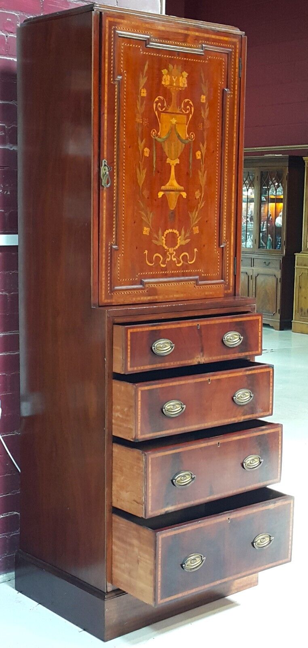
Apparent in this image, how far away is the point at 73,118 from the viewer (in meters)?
2.49

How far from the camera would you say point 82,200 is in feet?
8.16

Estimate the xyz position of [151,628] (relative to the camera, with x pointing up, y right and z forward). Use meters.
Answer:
(-0.98, -0.01, 2.66)

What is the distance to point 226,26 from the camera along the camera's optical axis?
106 inches

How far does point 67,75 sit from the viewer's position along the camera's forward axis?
2504mm

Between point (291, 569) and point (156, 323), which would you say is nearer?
point (156, 323)

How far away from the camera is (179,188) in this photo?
2.65 m

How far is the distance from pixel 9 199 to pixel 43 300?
41cm

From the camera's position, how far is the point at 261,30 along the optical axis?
32.6 feet

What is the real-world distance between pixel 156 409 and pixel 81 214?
0.63 meters

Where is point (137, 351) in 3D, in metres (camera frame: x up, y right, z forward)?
(-0.08, -0.05, 2.43)

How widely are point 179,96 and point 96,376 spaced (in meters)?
0.92

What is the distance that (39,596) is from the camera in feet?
9.25

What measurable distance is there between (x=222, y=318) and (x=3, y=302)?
0.80m

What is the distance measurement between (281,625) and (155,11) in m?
2.29

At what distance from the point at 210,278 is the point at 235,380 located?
1.24ft

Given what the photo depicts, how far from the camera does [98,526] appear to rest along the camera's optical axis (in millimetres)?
2541

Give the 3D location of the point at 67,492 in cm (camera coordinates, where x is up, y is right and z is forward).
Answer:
(-55, -28, 266)

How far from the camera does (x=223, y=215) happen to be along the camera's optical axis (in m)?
2.79

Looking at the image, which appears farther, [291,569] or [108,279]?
[291,569]
